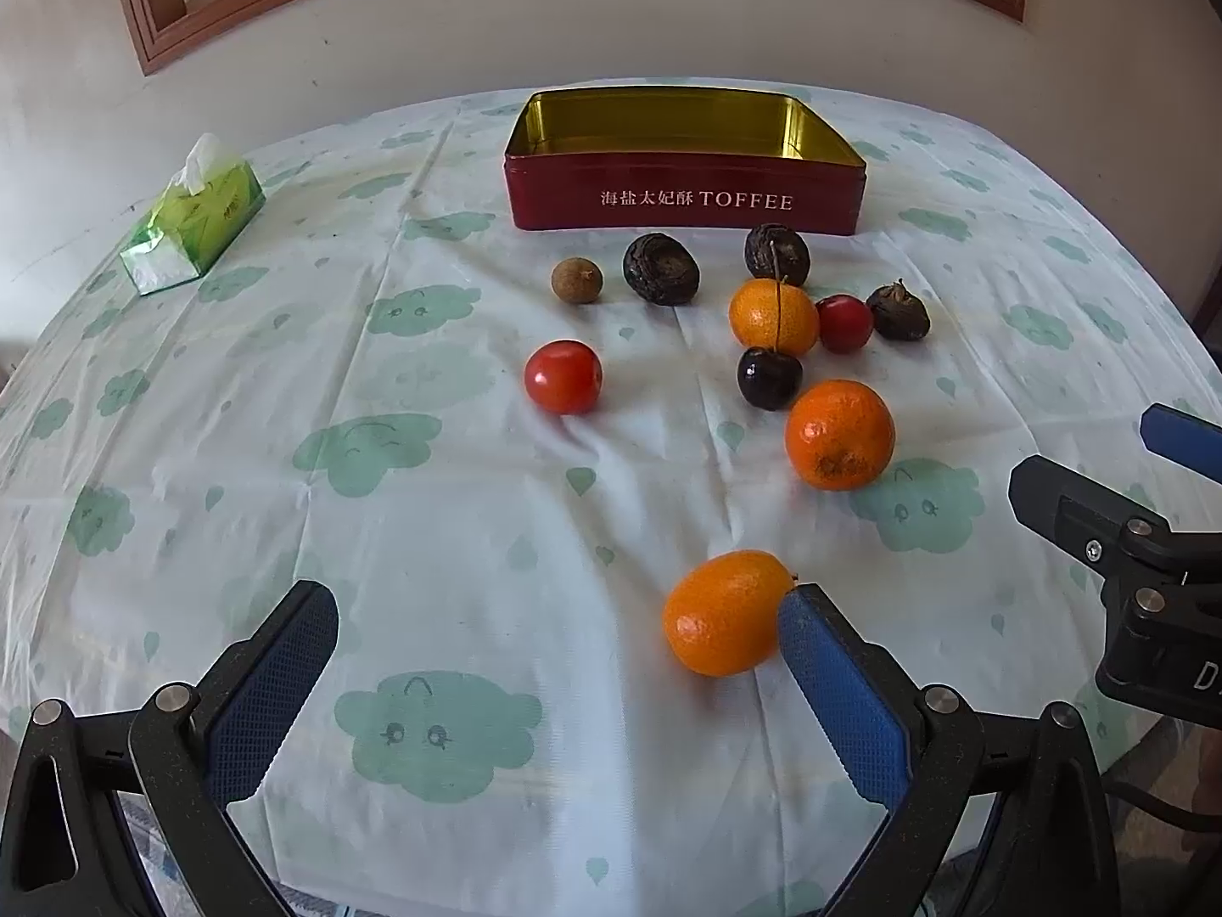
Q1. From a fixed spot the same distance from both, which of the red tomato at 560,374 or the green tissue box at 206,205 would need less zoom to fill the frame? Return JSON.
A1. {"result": "the green tissue box"}

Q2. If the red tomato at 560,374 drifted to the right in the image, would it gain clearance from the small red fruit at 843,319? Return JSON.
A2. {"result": "no"}

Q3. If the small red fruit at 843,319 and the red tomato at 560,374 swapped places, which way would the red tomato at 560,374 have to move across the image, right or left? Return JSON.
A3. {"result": "right"}

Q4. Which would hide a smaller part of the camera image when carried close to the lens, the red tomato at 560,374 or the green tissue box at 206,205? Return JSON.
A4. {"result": "the red tomato"}

